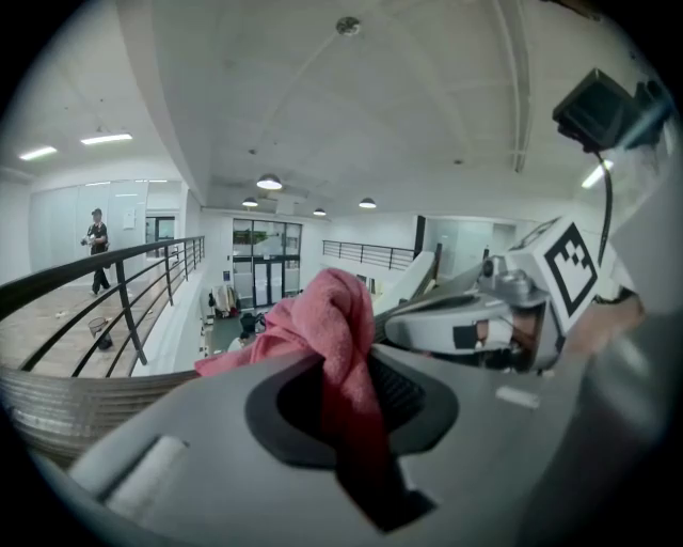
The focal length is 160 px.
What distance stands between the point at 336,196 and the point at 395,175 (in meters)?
3.043

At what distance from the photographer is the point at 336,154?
4.030 m

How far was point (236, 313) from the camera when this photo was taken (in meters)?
6.148

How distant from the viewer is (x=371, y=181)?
553.7 centimetres

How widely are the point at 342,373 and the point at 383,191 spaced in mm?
6191

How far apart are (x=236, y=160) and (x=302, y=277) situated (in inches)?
245.13

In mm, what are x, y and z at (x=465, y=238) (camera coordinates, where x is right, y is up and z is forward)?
(4511, 905, 4941)

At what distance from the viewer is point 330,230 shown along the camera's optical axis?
8.472 m

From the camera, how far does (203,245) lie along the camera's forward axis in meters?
4.968

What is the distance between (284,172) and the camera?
4.952 metres

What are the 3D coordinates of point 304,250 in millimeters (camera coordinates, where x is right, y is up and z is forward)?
(-2016, 707, 8436)

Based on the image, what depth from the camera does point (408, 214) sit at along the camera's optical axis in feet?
17.139

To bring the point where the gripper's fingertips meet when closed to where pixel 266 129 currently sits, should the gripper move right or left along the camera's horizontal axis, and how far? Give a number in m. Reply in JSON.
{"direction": "left", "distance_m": 1.735}

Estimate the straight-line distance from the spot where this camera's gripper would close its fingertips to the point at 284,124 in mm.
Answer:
4253

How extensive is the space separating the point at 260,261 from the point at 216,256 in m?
2.058

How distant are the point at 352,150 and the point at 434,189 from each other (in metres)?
2.670

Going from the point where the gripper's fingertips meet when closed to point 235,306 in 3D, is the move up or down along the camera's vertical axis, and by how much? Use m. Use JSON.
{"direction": "down", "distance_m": 1.817}

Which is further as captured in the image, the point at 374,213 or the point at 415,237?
the point at 374,213

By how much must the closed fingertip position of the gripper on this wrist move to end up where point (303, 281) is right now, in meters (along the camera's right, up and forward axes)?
(-2.142, -0.937, 8.548)

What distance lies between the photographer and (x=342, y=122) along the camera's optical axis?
2.763 m

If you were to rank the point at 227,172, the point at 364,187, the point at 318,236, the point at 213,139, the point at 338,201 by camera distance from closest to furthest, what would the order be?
the point at 213,139, the point at 227,172, the point at 364,187, the point at 338,201, the point at 318,236

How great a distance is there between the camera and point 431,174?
4.051 metres

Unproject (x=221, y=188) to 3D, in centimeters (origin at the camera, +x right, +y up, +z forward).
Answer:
(-477.2, 296.9, 508.4)

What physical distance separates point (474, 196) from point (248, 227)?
27.542ft

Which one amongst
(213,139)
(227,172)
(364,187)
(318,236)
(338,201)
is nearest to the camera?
(213,139)

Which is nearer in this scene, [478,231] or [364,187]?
[478,231]

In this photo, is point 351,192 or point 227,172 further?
point 351,192
